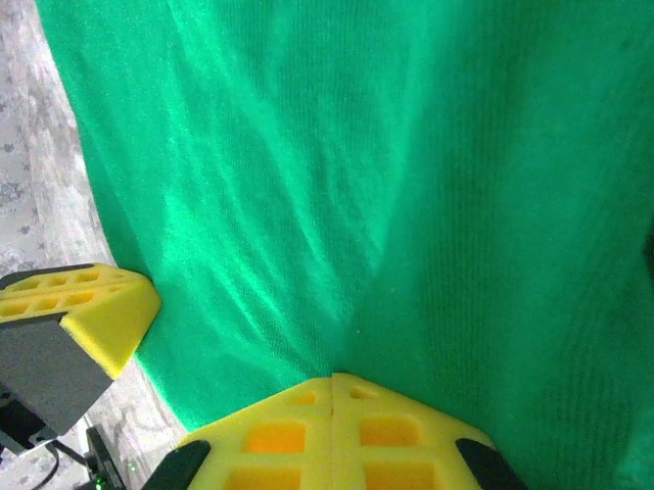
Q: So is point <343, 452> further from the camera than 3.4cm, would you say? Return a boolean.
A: True
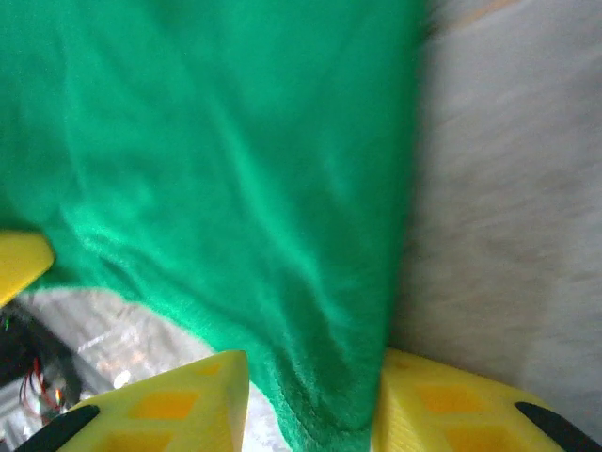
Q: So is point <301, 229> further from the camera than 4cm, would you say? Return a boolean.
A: True
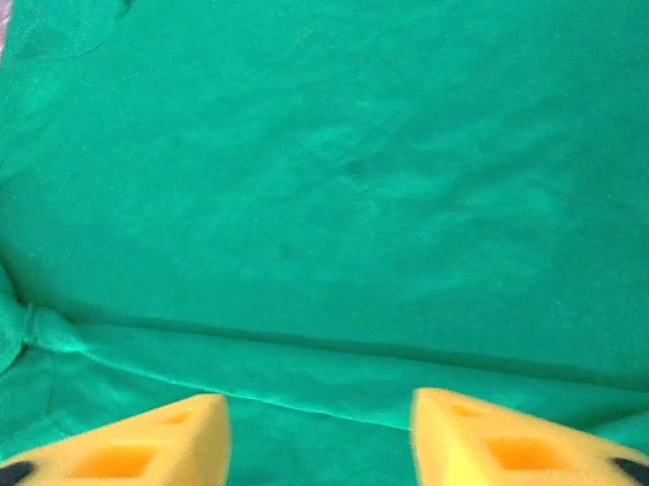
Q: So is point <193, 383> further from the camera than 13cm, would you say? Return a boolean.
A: True
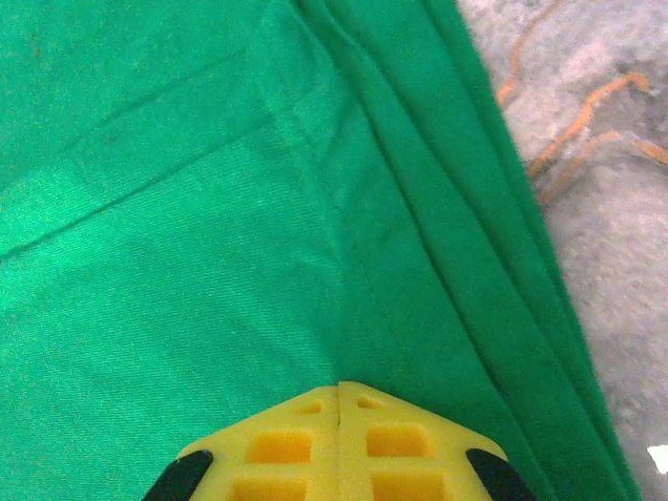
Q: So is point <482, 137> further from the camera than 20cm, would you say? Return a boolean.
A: False
